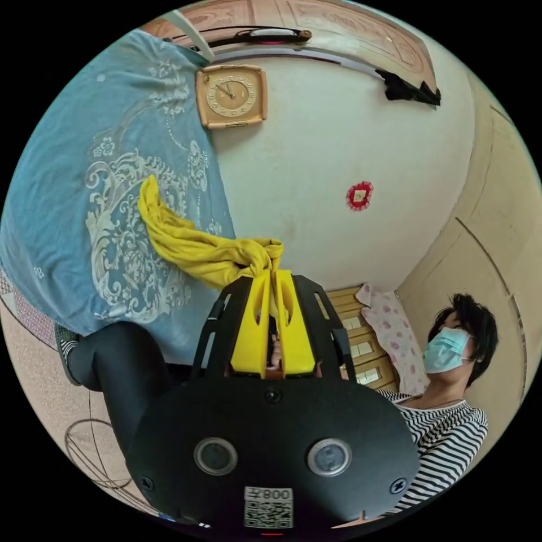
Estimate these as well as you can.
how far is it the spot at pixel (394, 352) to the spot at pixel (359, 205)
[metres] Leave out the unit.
2.26
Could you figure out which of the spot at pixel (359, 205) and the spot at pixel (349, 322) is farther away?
spot at pixel (349, 322)
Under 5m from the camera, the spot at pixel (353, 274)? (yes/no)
Yes.
